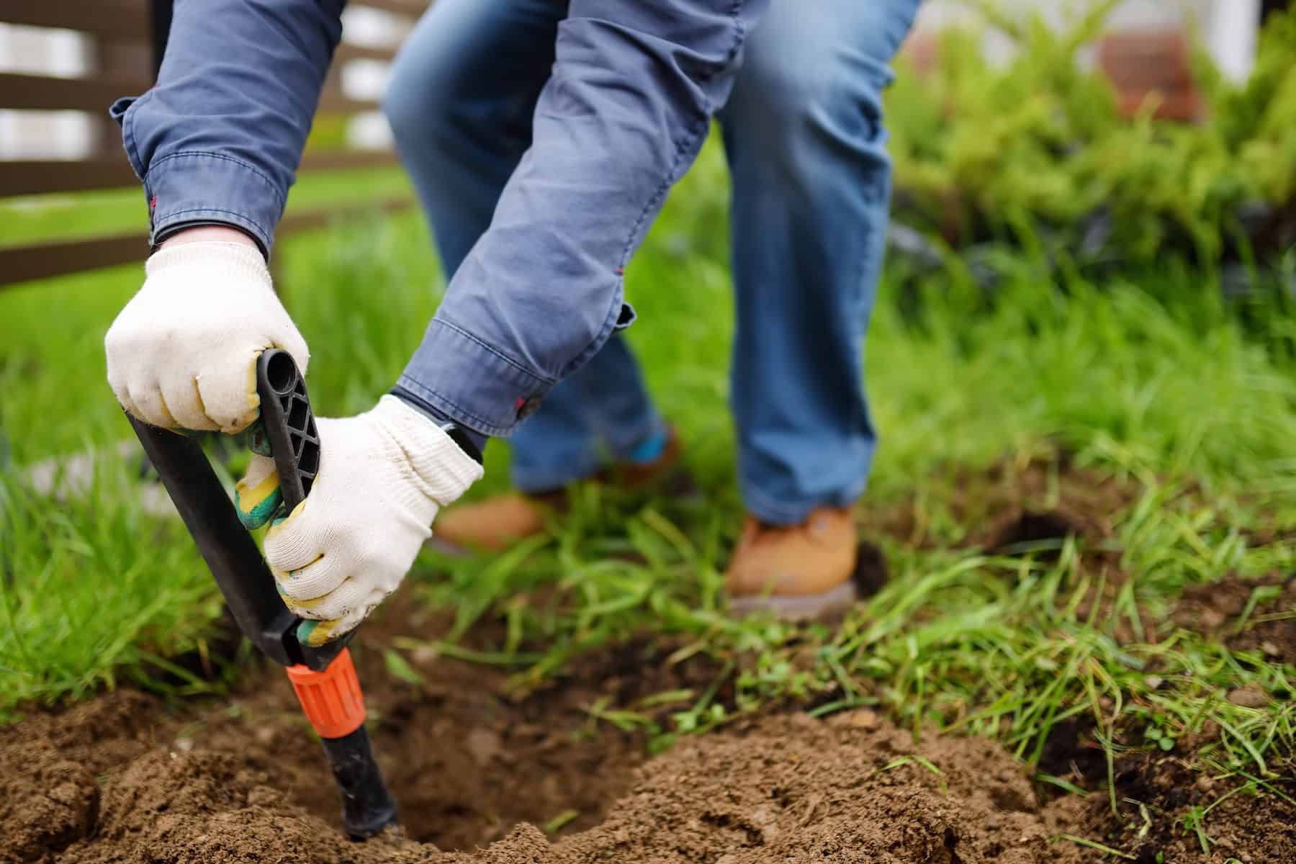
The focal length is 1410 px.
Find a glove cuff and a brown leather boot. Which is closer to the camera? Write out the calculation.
Glove cuff: pixel (212, 261), depth ≈ 83.3 cm
Brown leather boot: pixel (538, 508), depth ≈ 138.3 cm
Comparison: 83.3 < 138.3
Answer: glove cuff
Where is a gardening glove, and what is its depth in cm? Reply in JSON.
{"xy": [356, 513], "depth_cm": 81.0}
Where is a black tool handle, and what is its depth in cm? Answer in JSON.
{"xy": [293, 452], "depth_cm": 78.8}
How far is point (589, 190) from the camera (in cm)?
85.9
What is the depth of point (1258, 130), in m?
1.734
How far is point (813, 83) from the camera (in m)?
1.067
